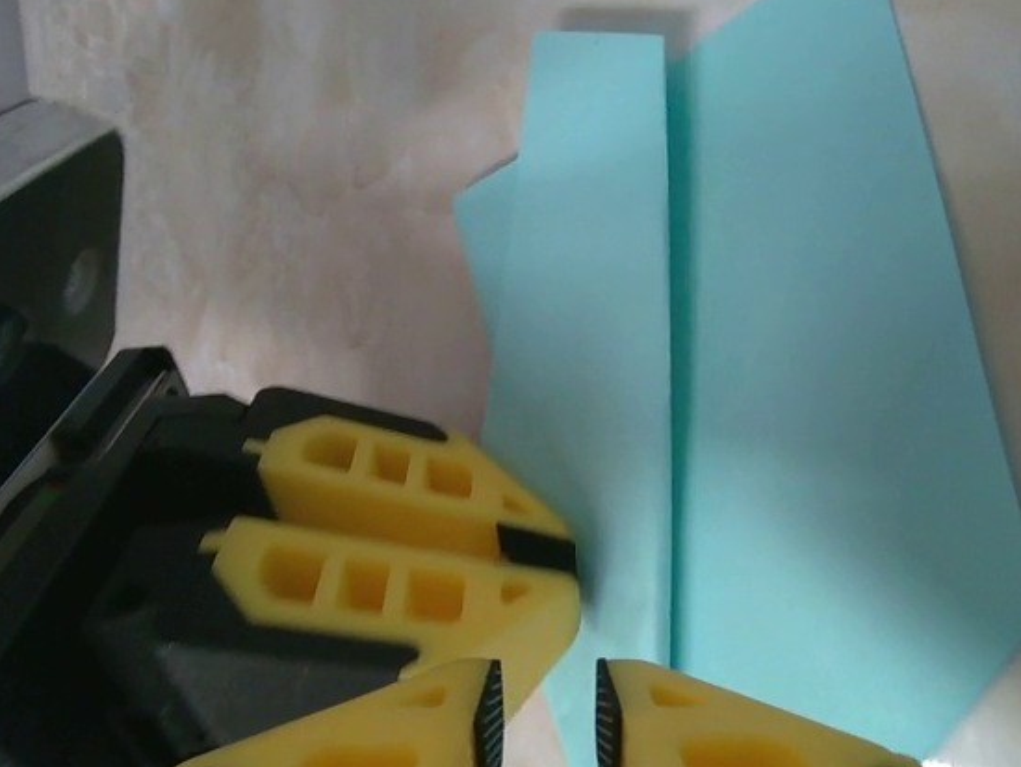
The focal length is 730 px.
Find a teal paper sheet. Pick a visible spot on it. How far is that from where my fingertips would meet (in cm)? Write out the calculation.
Where the fingertips would meet: pixel (551, 694), depth ≈ 9.3 cm
Teal paper sheet: pixel (856, 582), depth ≈ 10.7 cm
Ahead = object depth − fingertip depth = 10.7 − 9.3 = 1.4 cm
Right of the fingertips ≈ 4.5 cm
Down from the fingertips ≈ -1.1 cm
Distance = √(ahead² + right² + down²) = √(1.4² + 4.5² + (-1.1)²) = 4.8 cm
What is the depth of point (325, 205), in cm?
21.6
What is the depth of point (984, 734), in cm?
9.6
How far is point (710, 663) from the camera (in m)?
0.129
